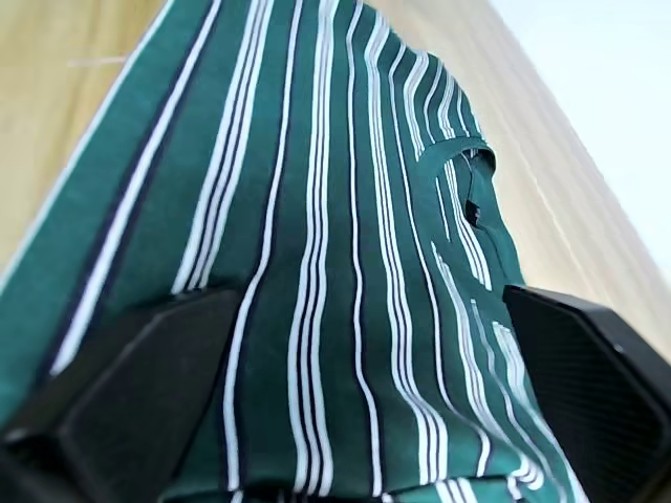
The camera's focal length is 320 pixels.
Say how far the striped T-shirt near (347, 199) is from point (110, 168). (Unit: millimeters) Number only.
92
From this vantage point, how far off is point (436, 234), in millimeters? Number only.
189
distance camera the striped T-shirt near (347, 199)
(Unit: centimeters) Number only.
15.2
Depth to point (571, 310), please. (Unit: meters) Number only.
0.069
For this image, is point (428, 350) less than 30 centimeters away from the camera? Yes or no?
yes
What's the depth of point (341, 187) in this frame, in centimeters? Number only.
15.3
